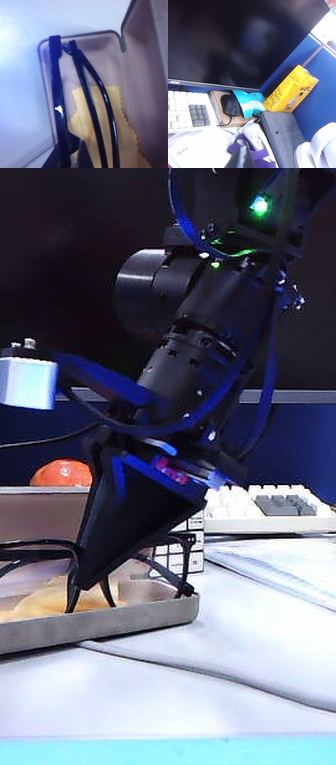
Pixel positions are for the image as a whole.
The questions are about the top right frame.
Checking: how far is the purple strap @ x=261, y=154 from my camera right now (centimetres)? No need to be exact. 52cm
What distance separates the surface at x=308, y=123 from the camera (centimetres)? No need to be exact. 80cm
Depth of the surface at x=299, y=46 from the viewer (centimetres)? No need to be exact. 75cm
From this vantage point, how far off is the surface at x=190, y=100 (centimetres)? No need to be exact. 55cm
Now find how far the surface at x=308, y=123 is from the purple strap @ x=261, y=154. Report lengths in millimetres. 384mm
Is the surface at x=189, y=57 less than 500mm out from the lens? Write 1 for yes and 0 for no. 1
